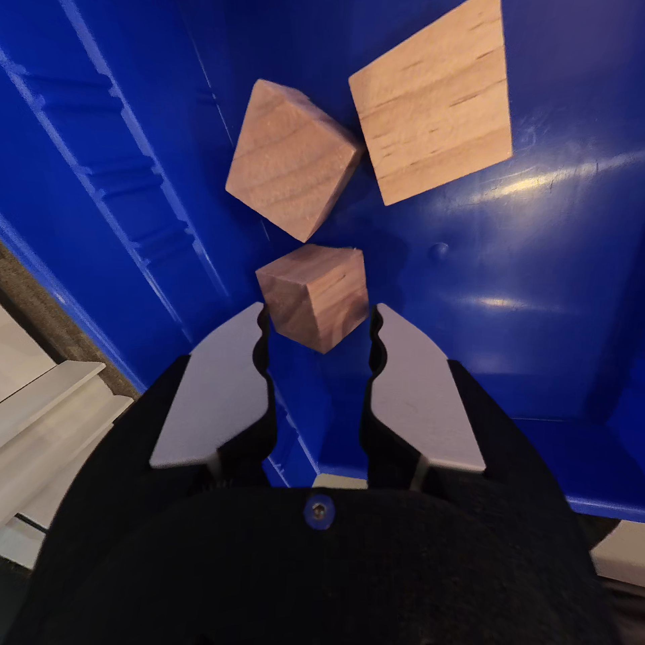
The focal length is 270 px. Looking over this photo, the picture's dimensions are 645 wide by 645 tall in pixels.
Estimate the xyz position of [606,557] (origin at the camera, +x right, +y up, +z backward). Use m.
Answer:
(0.269, -0.222, -0.256)

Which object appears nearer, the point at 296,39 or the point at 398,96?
the point at 398,96

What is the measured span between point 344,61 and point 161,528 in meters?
0.156

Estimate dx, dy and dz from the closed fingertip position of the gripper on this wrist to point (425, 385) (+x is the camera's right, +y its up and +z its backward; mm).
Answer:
(32, -27, 62)

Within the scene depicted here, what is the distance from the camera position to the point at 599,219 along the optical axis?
114 mm

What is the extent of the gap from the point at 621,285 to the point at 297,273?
151 mm

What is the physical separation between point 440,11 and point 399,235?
7.8cm

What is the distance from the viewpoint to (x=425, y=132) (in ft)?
0.271

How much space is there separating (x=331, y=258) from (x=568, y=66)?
10.5cm

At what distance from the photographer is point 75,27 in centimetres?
8.1

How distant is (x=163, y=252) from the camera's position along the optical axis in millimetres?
103

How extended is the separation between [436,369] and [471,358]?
10.1 cm

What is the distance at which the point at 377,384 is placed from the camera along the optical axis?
0.081 meters

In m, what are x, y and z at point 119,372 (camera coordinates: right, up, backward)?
(-1.408, -0.344, -1.876)

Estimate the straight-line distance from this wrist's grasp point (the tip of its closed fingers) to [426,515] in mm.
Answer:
106

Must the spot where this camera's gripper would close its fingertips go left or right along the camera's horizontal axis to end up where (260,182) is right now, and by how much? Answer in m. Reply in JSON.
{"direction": "left", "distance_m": 0.023}

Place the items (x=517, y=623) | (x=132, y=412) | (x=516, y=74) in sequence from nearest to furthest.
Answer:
(x=517, y=623)
(x=132, y=412)
(x=516, y=74)

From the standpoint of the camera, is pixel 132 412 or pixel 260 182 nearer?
pixel 132 412

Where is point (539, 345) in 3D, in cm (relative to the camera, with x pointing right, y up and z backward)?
(12.3, -1.3, -15.4)

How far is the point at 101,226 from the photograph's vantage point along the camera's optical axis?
0.086 m

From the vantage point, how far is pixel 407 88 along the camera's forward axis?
7.8 cm

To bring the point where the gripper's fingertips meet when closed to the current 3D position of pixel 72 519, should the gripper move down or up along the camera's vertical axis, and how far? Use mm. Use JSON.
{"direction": "down", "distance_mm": 45}

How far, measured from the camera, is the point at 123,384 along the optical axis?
6.416 ft

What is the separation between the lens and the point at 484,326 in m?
0.156

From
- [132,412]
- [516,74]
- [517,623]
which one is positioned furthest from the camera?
[516,74]
